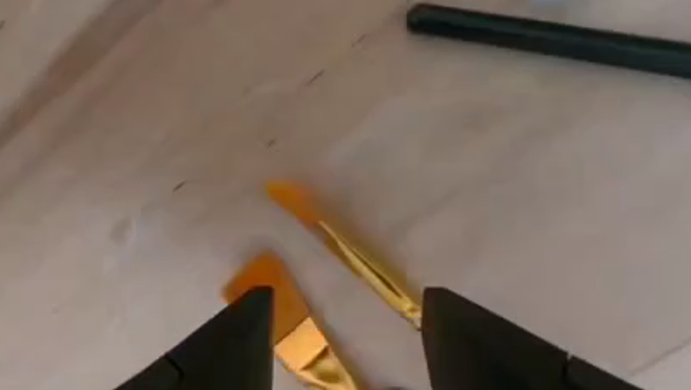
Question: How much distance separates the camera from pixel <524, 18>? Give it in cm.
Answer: 10.3cm.

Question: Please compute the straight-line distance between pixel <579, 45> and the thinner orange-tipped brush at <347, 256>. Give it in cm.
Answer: 5.8cm.

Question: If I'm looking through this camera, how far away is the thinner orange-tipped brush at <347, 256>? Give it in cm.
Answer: 11.5cm.

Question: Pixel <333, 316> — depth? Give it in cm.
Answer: 12.2cm.

